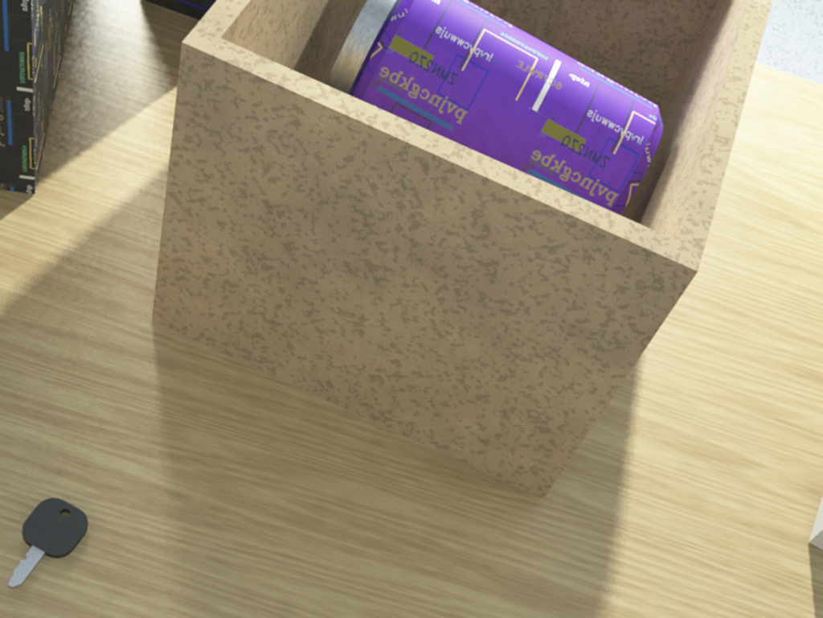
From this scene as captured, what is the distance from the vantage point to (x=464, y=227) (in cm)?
44.0

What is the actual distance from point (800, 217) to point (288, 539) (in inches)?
14.97

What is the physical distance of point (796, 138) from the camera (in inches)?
29.60

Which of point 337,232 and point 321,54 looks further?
point 321,54

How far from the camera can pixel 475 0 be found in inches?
28.20

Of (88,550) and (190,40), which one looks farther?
(88,550)

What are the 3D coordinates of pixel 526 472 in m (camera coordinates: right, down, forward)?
(0.052, 0.074, 0.537)

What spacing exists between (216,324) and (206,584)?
11.9cm

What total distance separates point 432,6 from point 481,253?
13.9 cm

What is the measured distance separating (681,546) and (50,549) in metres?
0.280

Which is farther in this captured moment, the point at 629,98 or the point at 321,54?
the point at 321,54

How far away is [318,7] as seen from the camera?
22.03 inches

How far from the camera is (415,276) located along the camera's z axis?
18.45 inches

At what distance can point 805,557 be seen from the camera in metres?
0.562

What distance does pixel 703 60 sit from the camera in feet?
1.969

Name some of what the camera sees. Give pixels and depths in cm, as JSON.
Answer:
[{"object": "jar", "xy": [499, 95], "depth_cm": 52.0}]

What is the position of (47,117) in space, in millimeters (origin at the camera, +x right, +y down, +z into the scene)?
(-183, -96, 597)

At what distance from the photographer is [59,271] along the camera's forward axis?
55.9 centimetres
